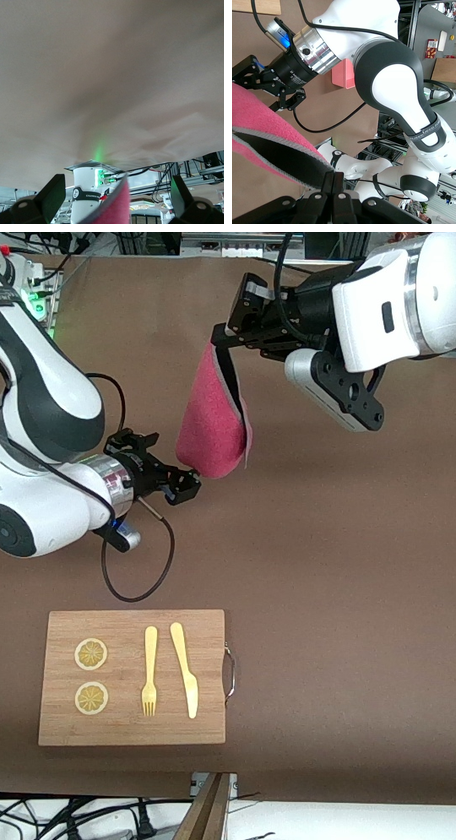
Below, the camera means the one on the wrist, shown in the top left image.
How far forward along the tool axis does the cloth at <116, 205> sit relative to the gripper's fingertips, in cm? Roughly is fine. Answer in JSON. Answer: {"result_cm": 3}
